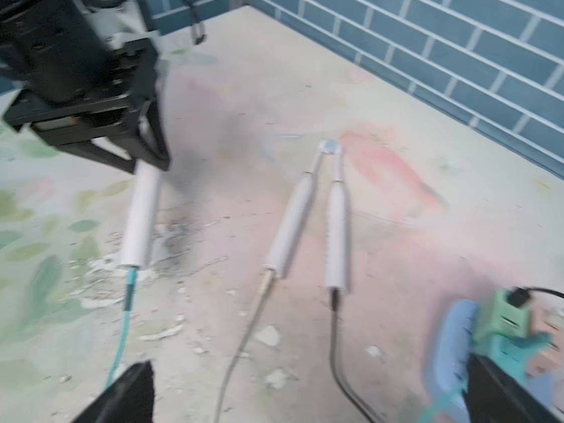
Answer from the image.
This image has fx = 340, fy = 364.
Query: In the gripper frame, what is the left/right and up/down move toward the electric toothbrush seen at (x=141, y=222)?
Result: left by 0.140m; down by 0.073m
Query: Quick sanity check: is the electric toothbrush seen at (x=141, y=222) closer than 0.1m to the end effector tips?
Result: no
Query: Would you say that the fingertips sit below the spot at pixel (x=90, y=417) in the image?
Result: no
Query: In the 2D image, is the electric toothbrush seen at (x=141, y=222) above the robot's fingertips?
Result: yes
